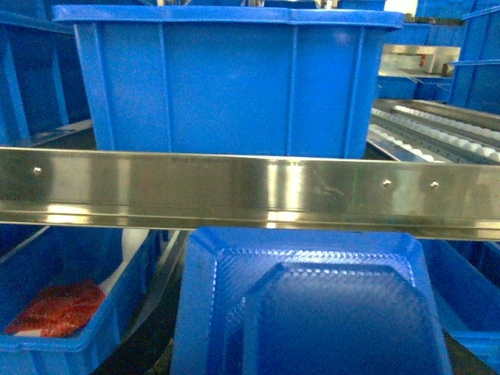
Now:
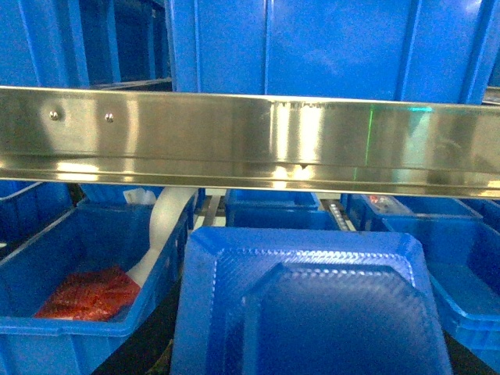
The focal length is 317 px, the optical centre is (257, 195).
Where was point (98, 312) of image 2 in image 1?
[66, 326]
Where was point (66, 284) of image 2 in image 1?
[39, 298]
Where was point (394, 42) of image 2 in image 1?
[282, 97]
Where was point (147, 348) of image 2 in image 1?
on the gripper
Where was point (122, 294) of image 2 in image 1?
[90, 307]
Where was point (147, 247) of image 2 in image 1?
[120, 260]
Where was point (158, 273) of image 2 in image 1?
[120, 289]
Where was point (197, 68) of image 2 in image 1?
[111, 122]
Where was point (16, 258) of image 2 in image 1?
out of view
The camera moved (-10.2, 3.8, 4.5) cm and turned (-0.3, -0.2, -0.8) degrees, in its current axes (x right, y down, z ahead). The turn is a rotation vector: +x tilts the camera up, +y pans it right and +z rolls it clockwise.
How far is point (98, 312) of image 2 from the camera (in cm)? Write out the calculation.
In image 1: (66, 326)
Lens distortion: small
Corrected for the turn = (66, 326) rotated by (0.3, 0.2, 0.8) degrees = (66, 321)
Shift in x = 66 - 98 = -32 px
Pixels from centre = 66 - 257 = -191 px
Depth = (focal length * move right - pixels from centre * move ahead) / shift = (317 * (-10.2) - (-191) * 4.5) / (-32) = (-3233.4 - (-859.5)) / (-32) = -2373.9 / (-32) = 74.2 cm
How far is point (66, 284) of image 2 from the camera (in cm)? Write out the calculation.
In image 1: (39, 298)
Lens distortion: small
Corrected for the turn = (39, 298) rotated by (0.3, 0.2, 0.8) degrees = (40, 293)
Shift in x = 40 - 66 = -26 px
Pixels from centre = 40 - 257 = -217 px
Depth = (focal length * move right - pixels from centre * move ahead) / shift = (317 * (-10.2) - (-217) * 4.5) / (-26) = (-3233.4 - (-976.5)) / (-26) = -2256.9 / (-26) = 86.8 cm
